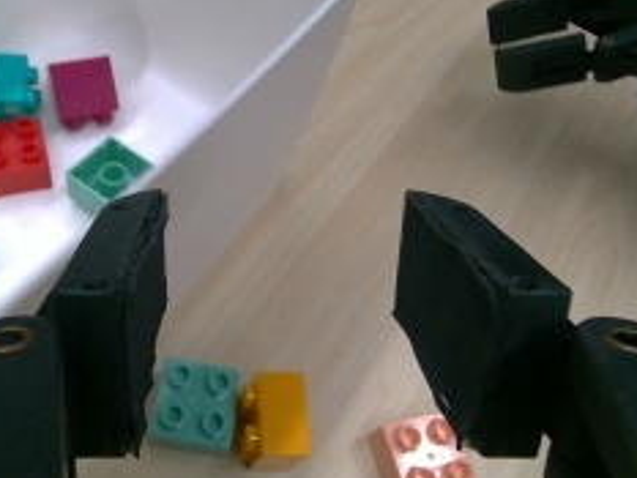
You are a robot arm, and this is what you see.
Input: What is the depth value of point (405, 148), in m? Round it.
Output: 0.36 meters
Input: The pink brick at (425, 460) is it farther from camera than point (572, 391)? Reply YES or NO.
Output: YES
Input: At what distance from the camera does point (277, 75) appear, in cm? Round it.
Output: 17 centimeters
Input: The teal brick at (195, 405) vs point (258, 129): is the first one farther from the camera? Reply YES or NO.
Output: YES
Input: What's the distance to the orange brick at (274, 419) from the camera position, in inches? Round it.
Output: 9 inches
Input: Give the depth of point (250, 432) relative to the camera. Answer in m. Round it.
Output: 0.23 meters
